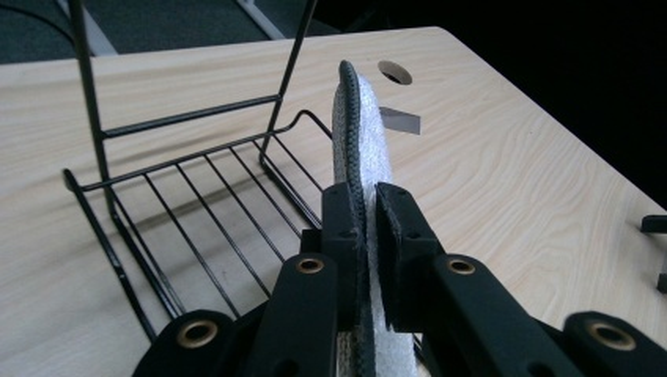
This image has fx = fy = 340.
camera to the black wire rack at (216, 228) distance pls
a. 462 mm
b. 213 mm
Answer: b
